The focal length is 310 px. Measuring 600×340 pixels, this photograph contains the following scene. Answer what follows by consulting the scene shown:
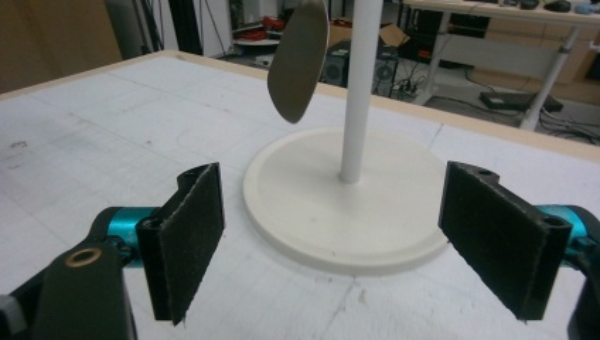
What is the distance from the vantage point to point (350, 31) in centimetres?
251.1

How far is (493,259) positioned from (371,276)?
154 millimetres

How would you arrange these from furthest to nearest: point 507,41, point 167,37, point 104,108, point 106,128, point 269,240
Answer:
point 507,41, point 167,37, point 104,108, point 106,128, point 269,240

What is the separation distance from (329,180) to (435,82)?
90.94 inches

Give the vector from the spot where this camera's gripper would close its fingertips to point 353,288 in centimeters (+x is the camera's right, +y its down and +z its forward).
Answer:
(2.9, 7.7, 10.3)

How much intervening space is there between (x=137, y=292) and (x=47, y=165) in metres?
0.228

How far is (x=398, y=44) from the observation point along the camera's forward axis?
239.9 centimetres

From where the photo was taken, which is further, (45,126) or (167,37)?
(167,37)

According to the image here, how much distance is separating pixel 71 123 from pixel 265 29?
9.019ft

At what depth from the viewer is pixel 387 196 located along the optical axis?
27.8cm

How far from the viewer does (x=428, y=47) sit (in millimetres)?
2348

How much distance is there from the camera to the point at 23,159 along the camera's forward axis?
34.7 cm

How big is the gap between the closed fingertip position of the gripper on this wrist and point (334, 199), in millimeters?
166

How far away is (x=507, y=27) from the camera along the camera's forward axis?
1.799m

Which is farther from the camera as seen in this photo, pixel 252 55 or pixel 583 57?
pixel 252 55

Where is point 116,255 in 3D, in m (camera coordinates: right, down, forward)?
(-0.037, 0.017, 0.061)

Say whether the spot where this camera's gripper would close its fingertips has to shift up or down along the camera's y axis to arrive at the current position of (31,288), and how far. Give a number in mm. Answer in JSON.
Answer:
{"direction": "down", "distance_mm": 17}

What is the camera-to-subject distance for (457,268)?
0.229 m

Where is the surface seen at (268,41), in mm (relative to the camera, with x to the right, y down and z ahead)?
(-286, -1153, 2773)

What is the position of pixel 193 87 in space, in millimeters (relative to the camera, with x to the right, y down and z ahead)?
(-182, -141, 525)

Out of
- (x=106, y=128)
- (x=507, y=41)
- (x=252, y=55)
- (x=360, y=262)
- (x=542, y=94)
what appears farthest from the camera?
(x=252, y=55)

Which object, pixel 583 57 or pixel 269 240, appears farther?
pixel 583 57

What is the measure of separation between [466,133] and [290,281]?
1.004ft

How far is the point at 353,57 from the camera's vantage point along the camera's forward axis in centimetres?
23.4

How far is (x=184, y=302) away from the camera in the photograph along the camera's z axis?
0.073m

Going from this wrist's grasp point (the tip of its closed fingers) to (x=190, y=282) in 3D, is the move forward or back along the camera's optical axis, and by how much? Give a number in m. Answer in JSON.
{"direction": "back", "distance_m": 0.036}

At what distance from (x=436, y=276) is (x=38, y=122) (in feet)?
1.710
